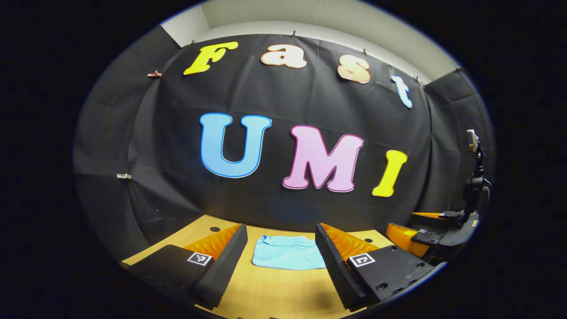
How much is the distance from the point at <302, 130> to the point at <172, 173>? (Unit: millimetres) Digits only.
=> 718
distance camera the point at <327, 117>
(Unit: millimetres) Digits only.
=> 586
Distance of the point at <218, 118> relative to the point at <262, 68>? (Unit: millimetres) Digits only.
=> 346
From the camera, how far is the point at <185, 243>? (Unit: millimetres) Digits only.
=> 403
Compute the norm of the vector from the point at <338, 191> to the point at <327, 117>. (Unit: millimetres) Digits only.
=> 380
The point at <338, 191> — depth? (Unit: millimetres) Digits only.
=> 619
distance camera the point at <302, 130>
(Unit: millimetres) Digits only.
=> 589
the depth at the point at <262, 68>? (Unit: millimetres) Digits only.
=> 539
